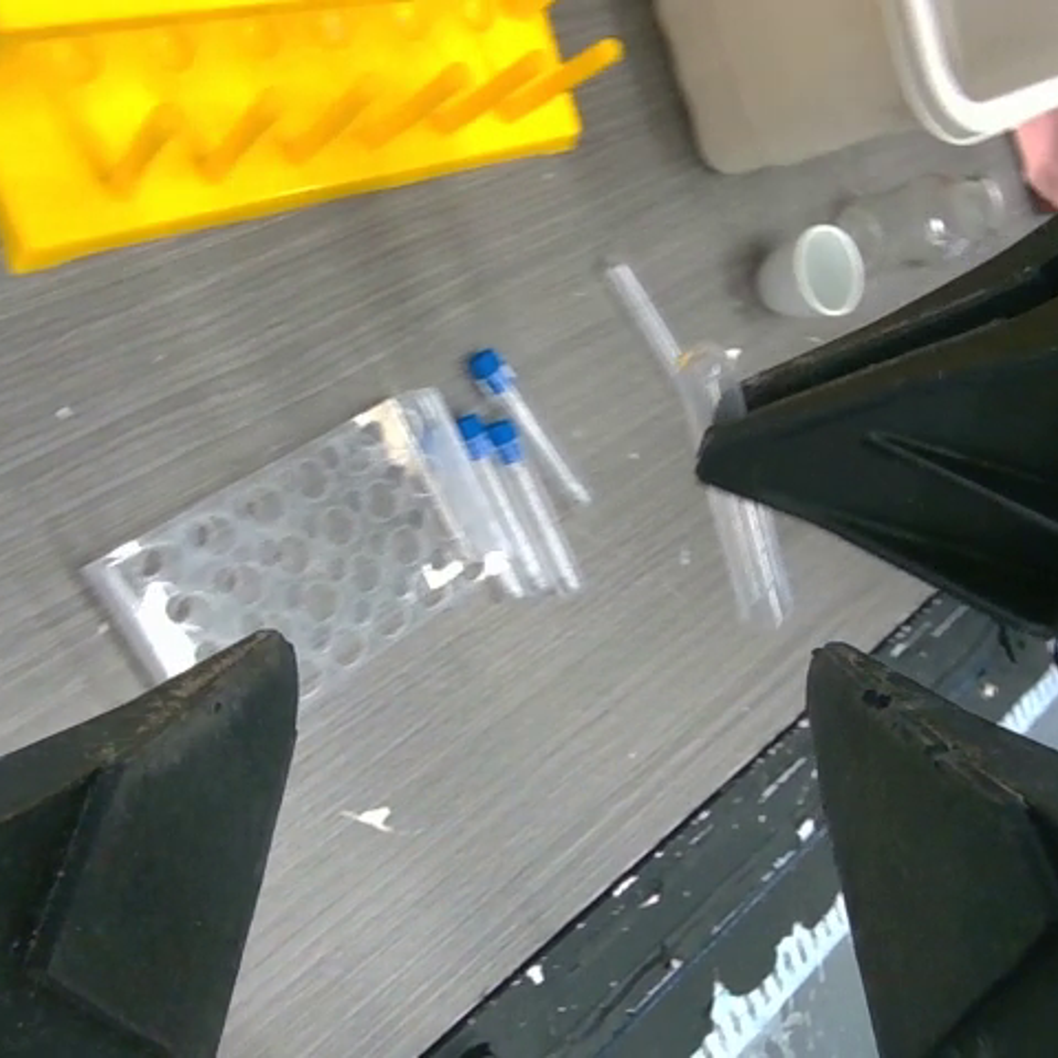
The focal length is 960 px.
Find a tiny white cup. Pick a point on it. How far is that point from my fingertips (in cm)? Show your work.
Where the fingertips would meet: pixel (547, 649), depth ≈ 14.9 cm
Tiny white cup: pixel (807, 274), depth ≈ 47.6 cm
Ahead = object depth − fingertip depth = 47.6 − 14.9 = 32.7 cm
Right of the fingertips ≈ 12.5 cm
Down from the fingertips ≈ -14.8 cm
Straight-line distance = √(ahead² + right² + down²) = √(32.7² + 12.5² + (-14.8)²) = 38.0 cm
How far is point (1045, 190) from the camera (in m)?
0.63
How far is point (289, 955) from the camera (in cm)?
35.8
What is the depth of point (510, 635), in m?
0.41
